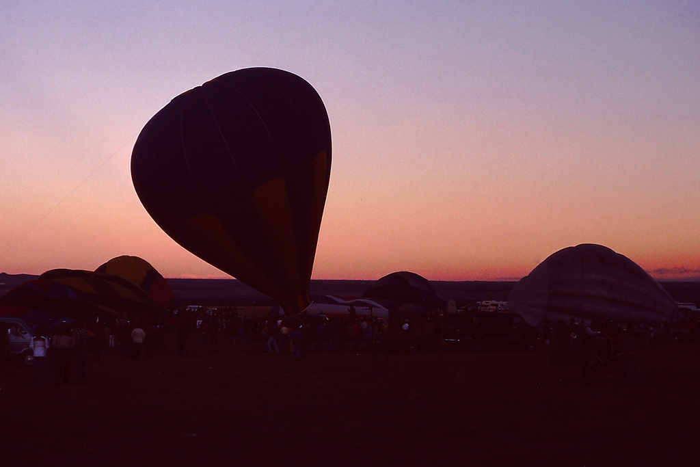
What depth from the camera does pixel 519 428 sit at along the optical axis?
43.0 feet

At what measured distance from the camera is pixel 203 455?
1068 cm

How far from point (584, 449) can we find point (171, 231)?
1994 centimetres

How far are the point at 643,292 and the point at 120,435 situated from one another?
34762mm

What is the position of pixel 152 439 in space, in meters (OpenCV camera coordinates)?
(-2.97, 3.10, 12.05)

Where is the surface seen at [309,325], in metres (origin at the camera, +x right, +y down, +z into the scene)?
(-2.06, 4.64, 40.72)

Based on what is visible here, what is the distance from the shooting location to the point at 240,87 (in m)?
27.6

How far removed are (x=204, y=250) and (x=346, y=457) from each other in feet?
62.6

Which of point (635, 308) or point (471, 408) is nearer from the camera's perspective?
point (471, 408)

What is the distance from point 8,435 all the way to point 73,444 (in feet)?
4.81

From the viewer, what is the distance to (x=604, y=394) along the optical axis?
1836 cm

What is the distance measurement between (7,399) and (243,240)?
11395mm

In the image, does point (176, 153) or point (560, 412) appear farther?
point (176, 153)

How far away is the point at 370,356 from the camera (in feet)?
111

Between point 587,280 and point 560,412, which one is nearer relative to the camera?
point 560,412

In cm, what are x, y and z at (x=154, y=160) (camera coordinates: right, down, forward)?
(-662, -247, 2714)

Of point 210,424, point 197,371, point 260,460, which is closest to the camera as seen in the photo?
point 260,460

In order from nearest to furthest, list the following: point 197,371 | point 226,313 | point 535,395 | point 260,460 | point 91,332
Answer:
1. point 260,460
2. point 535,395
3. point 197,371
4. point 91,332
5. point 226,313

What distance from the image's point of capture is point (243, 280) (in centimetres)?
2931

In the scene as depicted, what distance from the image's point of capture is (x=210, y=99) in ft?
89.0

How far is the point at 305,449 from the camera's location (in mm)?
11141

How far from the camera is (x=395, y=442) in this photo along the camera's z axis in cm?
1177

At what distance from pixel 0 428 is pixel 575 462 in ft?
30.1
